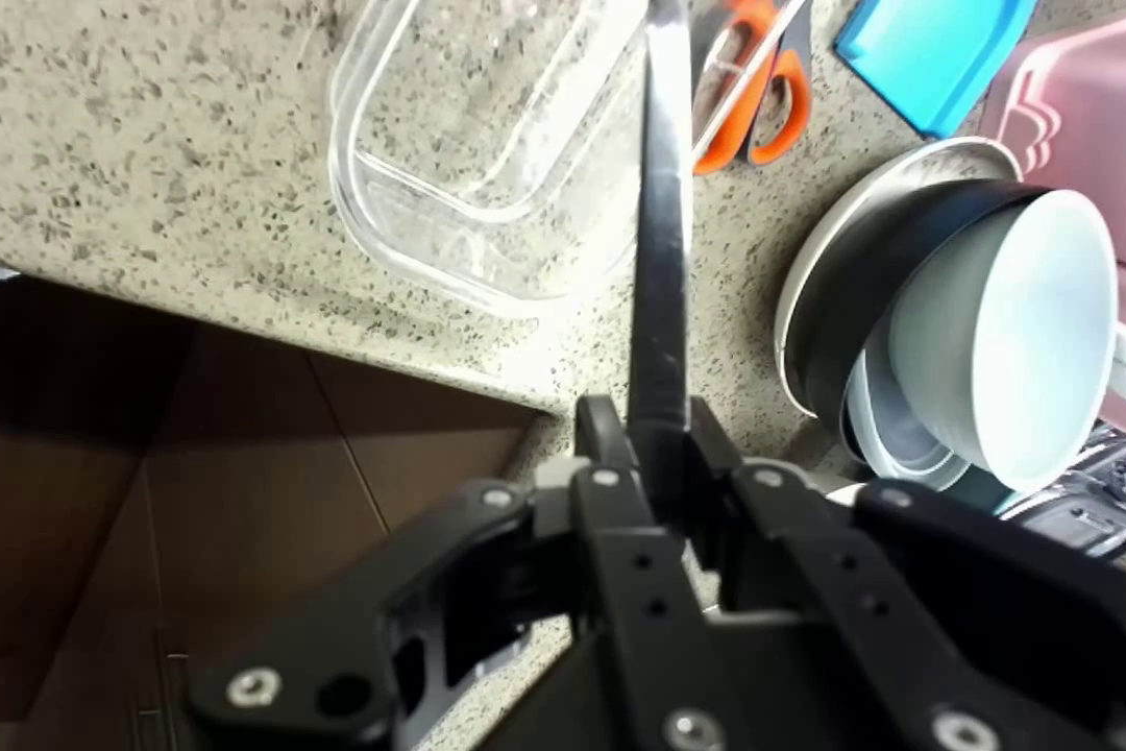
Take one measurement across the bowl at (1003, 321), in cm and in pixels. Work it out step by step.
Physical span ≈ 13.7 cm
Edges: (940, 440), (1101, 217)
Apparent span = √((1101 − 940)² + (440 − 217)²) = 275 px
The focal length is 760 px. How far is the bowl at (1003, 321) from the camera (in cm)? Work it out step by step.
Depth = focal length × physical span ÷ apparent span = 760 × 13.7 ÷ 275 = 37.9 cm
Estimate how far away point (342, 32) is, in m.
0.26
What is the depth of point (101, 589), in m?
1.19
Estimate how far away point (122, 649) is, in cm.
103.5
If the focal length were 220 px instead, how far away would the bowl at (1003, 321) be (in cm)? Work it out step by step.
Depth = focal length × physical span ÷ apparent span = 220 × 13.7 ÷ 275 = 11.0 cm
